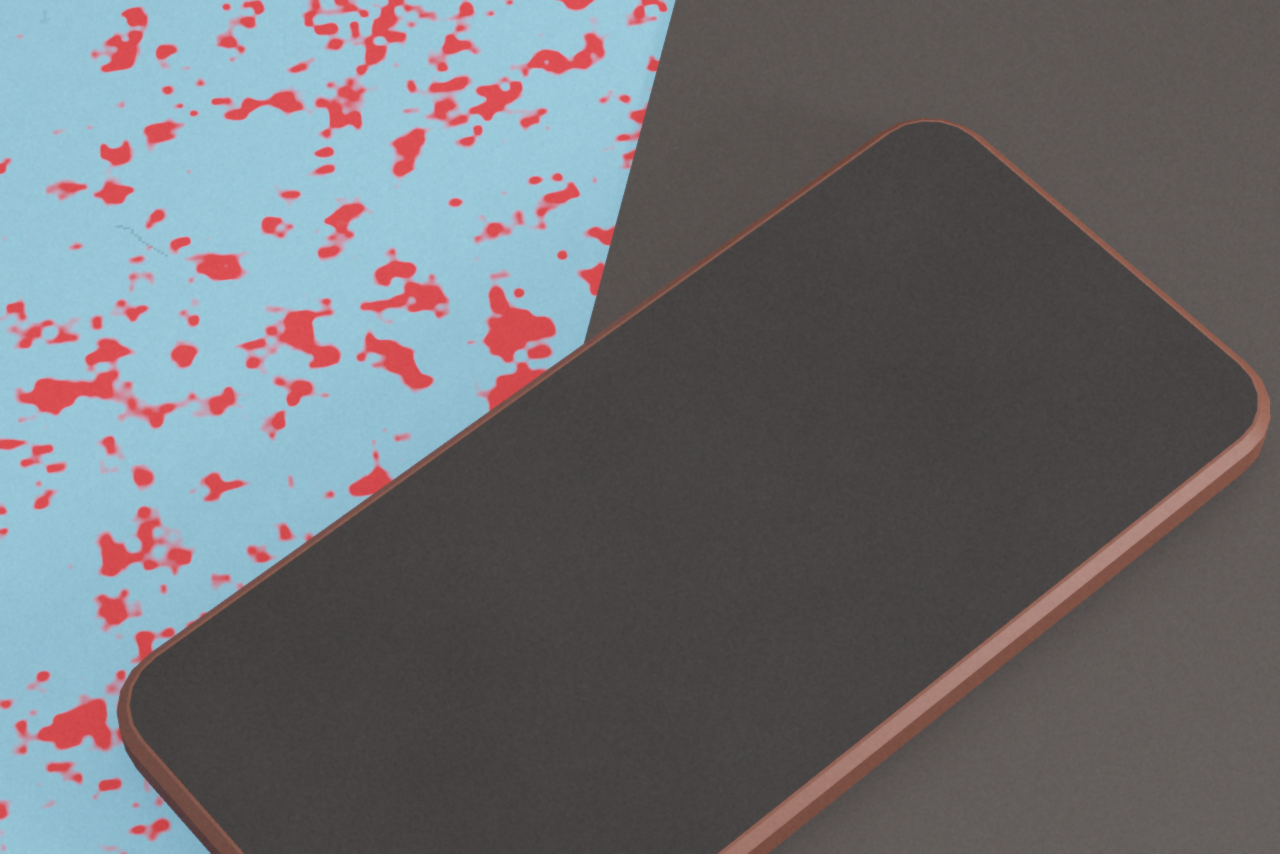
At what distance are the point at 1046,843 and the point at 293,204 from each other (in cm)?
15.0

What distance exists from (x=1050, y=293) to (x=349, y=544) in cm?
10.7

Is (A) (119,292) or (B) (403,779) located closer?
(B) (403,779)

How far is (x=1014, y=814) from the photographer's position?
448mm

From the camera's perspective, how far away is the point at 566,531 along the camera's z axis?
46.3 cm

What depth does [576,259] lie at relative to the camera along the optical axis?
0.50 m

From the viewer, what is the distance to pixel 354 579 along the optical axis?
1.508 feet

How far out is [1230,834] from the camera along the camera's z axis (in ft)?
1.46

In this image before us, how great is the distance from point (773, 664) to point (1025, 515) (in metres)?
0.04

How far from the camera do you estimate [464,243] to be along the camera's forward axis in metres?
0.50

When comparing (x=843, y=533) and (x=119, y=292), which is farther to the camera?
(x=119, y=292)

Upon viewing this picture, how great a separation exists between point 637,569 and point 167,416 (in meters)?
0.07

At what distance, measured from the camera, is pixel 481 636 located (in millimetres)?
454

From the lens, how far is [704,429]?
47.2 cm

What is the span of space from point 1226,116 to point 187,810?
0.624 ft

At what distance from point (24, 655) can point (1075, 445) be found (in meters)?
0.15

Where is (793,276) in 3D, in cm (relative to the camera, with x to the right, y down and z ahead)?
(2.2, -2.2, 48.6)

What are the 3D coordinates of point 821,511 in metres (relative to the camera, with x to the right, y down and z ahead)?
(0.025, 0.012, 0.464)

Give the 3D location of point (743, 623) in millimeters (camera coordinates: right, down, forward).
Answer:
(14, 26, 455)

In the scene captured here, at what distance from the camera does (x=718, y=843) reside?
43.7 centimetres

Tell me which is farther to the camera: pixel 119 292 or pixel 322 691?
pixel 119 292
